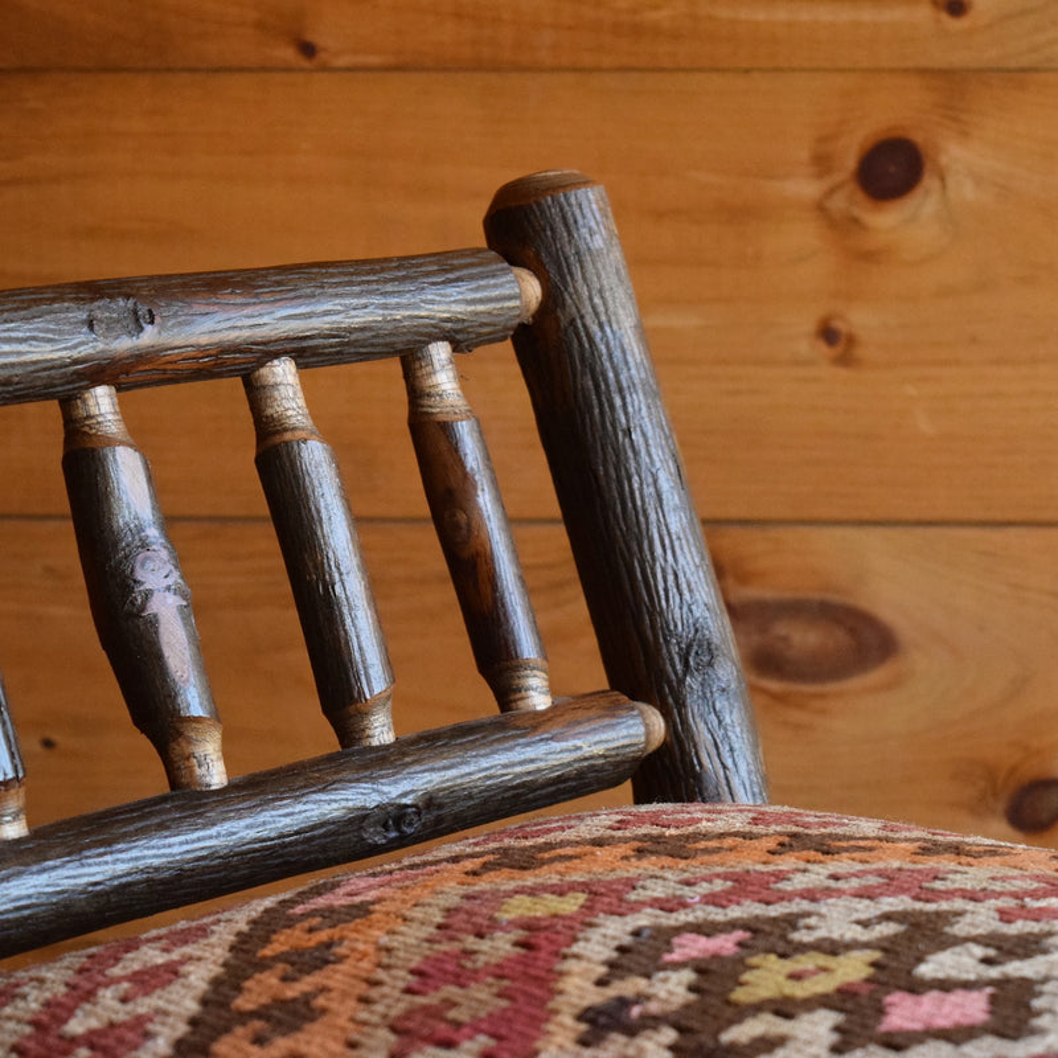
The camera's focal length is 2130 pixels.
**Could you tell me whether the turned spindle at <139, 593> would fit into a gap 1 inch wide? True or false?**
false

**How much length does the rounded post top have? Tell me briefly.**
Somewhere around 1.8 inches.

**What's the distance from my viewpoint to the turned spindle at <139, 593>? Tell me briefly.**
Approximately 31.1 inches.

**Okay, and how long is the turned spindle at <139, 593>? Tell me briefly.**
Looks like 6.0 inches.

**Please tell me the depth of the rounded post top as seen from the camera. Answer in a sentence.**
I'd say 36.0 inches.

